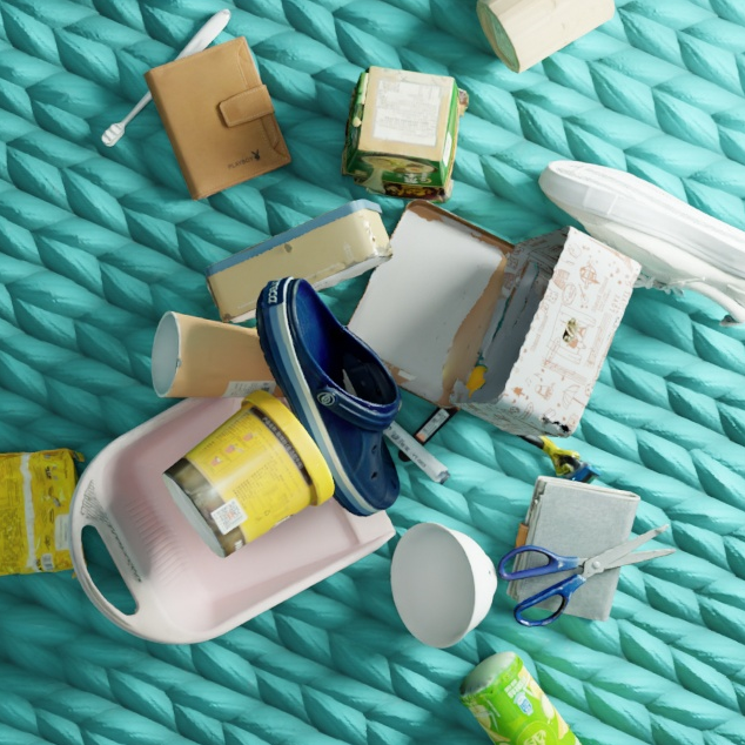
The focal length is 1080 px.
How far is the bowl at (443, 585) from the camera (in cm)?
103.6
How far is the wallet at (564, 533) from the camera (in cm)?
105.4
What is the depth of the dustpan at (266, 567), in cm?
100.7
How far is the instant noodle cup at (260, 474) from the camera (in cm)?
95.8
